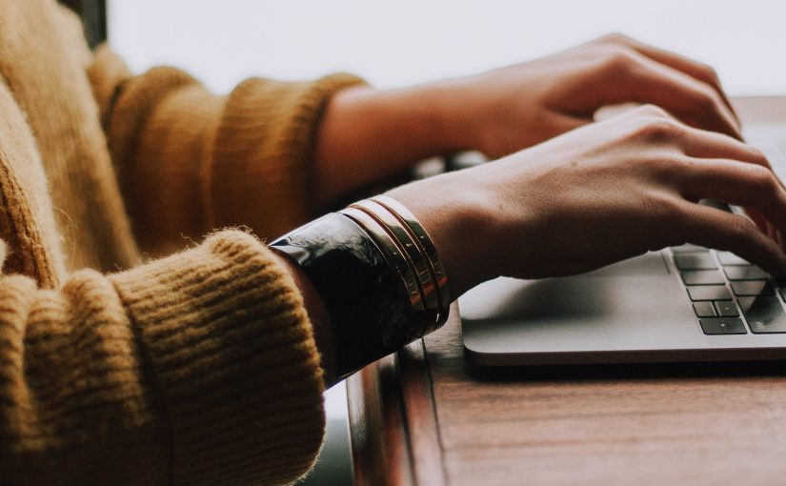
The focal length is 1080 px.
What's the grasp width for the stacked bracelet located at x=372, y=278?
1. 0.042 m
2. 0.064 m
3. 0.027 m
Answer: 2.
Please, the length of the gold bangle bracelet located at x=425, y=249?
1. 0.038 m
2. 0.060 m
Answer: 2.
